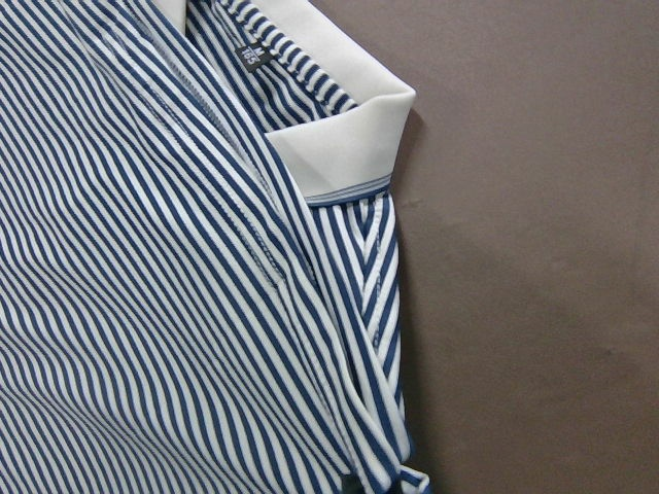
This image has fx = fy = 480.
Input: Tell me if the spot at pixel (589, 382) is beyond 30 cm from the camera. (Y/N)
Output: N
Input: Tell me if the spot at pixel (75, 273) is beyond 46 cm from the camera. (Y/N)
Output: N
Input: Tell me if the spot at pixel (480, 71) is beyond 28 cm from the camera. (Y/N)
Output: N
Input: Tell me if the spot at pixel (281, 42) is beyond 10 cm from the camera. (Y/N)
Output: Y
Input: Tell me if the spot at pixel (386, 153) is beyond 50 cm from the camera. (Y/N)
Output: N
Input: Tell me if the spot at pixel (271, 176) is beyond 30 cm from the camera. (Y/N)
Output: N
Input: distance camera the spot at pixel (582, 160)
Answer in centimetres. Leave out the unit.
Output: 18.4
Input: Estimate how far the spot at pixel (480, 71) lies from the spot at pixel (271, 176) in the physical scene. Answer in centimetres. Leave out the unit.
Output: 9.9
